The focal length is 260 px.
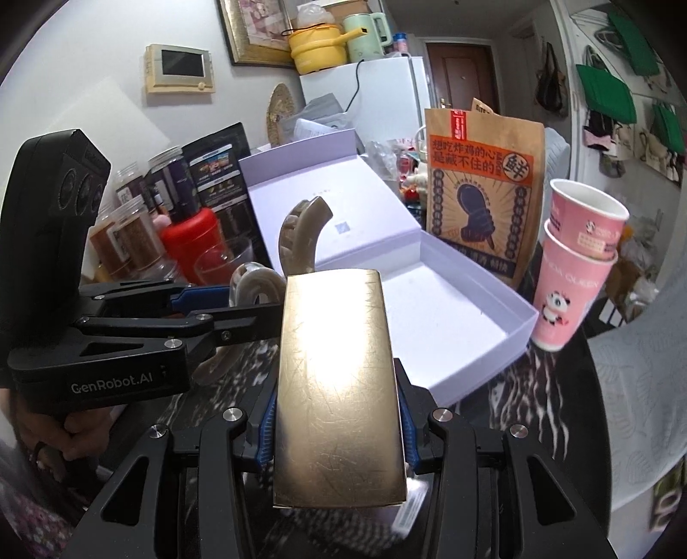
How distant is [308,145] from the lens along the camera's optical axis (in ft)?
1.401

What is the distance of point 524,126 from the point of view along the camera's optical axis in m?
0.185

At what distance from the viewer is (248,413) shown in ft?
0.261

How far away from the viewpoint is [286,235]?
0.143 metres

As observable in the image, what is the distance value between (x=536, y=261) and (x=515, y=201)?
0.563 ft

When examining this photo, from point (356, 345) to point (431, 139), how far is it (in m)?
0.302

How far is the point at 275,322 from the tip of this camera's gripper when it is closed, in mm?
40

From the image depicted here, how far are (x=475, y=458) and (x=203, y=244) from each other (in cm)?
40.9

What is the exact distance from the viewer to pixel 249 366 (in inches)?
12.25

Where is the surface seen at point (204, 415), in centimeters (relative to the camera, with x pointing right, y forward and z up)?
(-15.8, 26.0, -14.3)

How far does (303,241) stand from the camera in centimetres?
13.8

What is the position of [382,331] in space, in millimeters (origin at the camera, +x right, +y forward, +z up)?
(17, 102, -15)

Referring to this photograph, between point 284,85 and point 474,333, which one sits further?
point 284,85

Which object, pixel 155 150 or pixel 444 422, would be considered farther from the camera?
pixel 155 150

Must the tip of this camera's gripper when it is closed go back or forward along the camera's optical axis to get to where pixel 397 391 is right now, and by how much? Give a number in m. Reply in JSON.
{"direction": "back", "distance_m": 0.038}

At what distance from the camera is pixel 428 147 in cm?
28.9

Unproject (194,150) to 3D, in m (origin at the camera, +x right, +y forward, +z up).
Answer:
(-0.264, 0.382, 0.263)

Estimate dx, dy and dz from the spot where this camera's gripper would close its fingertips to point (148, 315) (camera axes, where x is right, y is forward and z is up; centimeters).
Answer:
(-11.8, 0.3, 2.3)

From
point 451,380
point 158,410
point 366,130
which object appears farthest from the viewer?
point 366,130

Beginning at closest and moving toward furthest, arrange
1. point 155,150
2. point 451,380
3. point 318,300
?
point 318,300, point 451,380, point 155,150

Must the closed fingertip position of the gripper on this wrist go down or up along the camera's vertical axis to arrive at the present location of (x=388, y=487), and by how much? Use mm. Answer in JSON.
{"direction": "down", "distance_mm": 25}

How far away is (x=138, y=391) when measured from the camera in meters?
0.064

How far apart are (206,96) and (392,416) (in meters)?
0.849

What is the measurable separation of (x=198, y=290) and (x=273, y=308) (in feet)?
0.179

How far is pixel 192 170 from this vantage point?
39.5cm

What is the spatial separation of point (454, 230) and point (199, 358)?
0.345 m

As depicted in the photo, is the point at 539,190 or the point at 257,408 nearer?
the point at 257,408
